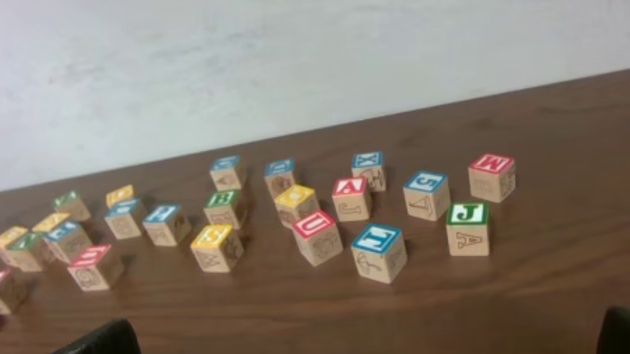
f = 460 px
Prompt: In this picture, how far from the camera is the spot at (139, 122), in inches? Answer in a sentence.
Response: Along the camera's viewing axis, the spot at (139, 122) is 26.1 inches out.

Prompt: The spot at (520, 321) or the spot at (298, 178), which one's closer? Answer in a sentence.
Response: Depth-wise, of the spot at (298, 178) and the spot at (520, 321), the nearer is the spot at (520, 321).

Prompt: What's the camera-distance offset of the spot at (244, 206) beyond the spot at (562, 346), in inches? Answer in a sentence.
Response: The difference in camera distance, the spot at (244, 206) minus the spot at (562, 346), is 9.0 inches.

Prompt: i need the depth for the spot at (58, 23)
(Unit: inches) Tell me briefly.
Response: The spot at (58, 23) sits 23.8 inches from the camera.

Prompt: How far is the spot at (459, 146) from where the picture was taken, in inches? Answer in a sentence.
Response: Along the camera's viewing axis, the spot at (459, 146) is 19.3 inches out.

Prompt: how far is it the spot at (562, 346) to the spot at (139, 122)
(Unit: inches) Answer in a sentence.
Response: Taking depth into account, the spot at (562, 346) and the spot at (139, 122) are 23.3 inches apart.

